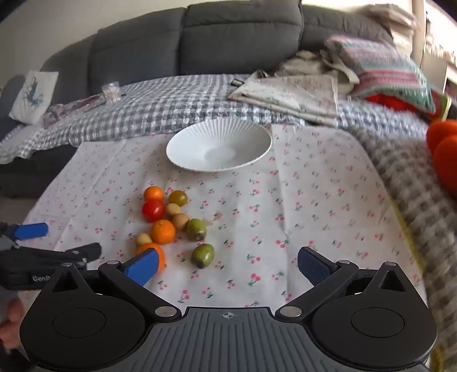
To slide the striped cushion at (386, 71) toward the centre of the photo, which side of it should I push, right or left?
Right
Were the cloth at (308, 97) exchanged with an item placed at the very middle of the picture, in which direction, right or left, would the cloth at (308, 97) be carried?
Left
